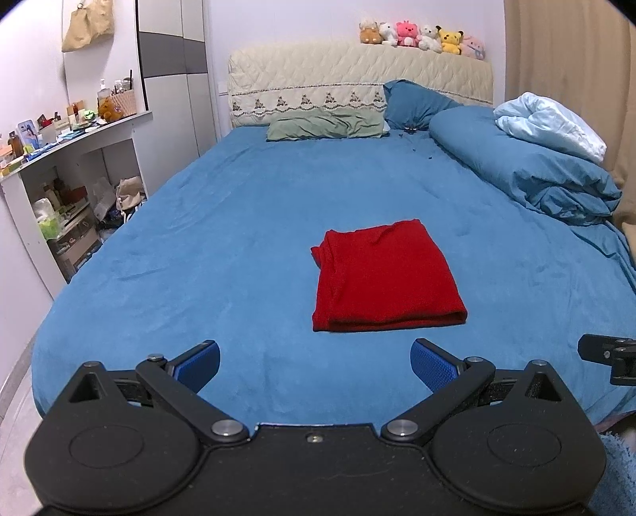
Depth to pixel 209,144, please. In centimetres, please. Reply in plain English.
In camera coordinates, pixel 209,144 has a depth of 174cm.

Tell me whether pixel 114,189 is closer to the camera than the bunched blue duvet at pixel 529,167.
No

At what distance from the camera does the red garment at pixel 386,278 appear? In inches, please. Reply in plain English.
The camera is separated from the red garment at pixel 386,278 by 20in.

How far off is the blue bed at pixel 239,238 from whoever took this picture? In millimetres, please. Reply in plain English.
From where the picture was taken, the blue bed at pixel 239,238 is about 645mm away.

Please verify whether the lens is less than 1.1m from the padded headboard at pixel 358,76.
No

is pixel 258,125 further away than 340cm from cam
No

